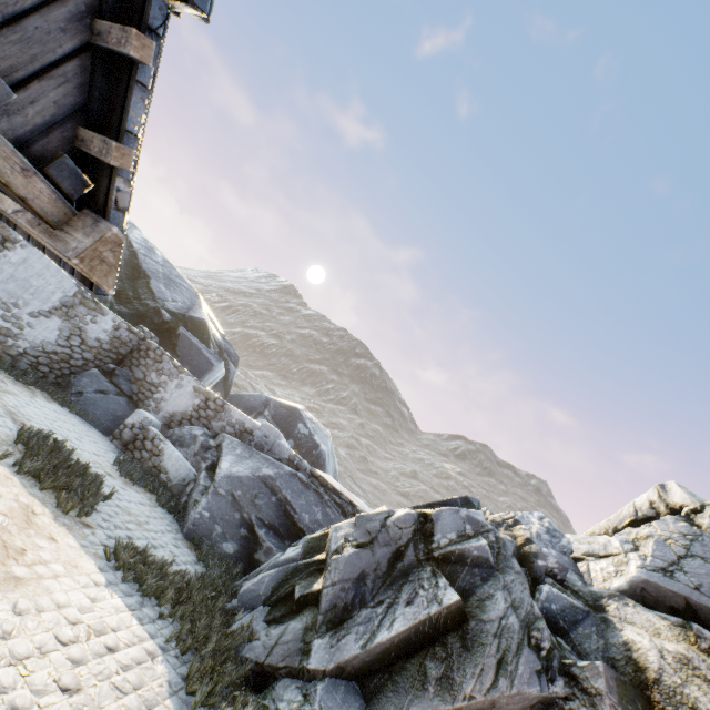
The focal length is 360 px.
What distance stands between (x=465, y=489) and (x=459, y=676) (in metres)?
78.5

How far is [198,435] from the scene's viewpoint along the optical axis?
1094 centimetres

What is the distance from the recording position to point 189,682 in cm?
434

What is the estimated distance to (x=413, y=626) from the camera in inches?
198

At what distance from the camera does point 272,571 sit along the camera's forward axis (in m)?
6.80

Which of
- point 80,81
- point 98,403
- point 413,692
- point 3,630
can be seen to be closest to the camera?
point 80,81

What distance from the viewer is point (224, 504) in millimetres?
8922

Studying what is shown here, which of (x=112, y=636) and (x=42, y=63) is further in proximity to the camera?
(x=112, y=636)

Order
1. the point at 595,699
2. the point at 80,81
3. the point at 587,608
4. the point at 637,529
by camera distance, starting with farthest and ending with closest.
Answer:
1. the point at 637,529
2. the point at 587,608
3. the point at 595,699
4. the point at 80,81

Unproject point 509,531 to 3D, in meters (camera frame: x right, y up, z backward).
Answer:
(3.14, -3.59, -7.20)

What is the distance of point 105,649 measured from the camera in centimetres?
402

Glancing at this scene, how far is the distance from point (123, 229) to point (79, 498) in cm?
614

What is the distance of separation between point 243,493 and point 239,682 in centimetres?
455

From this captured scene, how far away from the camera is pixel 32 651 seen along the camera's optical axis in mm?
3420

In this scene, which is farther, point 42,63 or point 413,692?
point 413,692

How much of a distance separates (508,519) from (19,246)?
13359mm

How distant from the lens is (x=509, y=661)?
4.60 meters

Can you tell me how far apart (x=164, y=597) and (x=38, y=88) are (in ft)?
21.0

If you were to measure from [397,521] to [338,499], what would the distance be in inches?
155

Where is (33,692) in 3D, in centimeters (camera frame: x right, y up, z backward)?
(-281, -296, -311)

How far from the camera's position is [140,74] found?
1.51 metres

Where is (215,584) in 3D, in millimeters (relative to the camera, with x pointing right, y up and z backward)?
(-2713, -4464, -6918)

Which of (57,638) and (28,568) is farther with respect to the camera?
(28,568)
